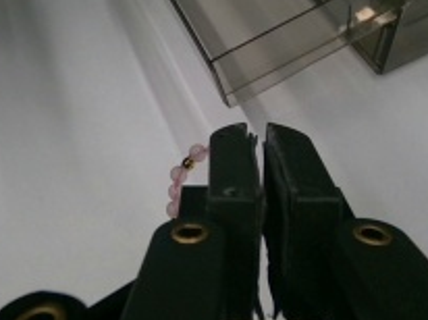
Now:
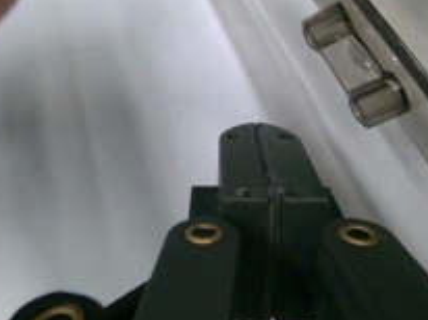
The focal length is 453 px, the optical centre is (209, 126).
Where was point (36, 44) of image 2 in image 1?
out of view
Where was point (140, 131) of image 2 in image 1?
[35, 6]
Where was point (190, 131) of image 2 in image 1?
[63, 4]
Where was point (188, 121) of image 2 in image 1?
out of view
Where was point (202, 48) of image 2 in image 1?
out of view
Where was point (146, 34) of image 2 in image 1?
out of view
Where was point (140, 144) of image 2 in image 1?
[34, 12]
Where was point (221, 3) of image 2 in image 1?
out of view
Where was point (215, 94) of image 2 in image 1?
out of view
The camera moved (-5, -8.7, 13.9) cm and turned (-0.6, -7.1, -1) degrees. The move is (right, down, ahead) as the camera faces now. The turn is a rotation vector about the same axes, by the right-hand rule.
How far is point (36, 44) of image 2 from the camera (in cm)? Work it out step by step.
Match in image 1: out of view, so can't triangulate
Depth by eye ≈ 21.0 cm
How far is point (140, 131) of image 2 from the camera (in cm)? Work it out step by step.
Match in image 1: (35, 6)
Lens distortion: small
With the camera's turn undone = (35, 6) rotated by (0.6, 7.1, 1) degrees = (98, 3)
Disparity in y = 3 − 131 = -128 px
Pixels from centre = 3 − 126 = -123 px
Depth = (focal length × move down − pixels from centre × move ahead) ÷ disparity = (453 × (-8.7) − (-123) × 13.9) ÷ (-128) = (-3941.1 − (-1709.7)) ÷ (-128) = -2231.4 ÷ (-128) = 17.4 cm
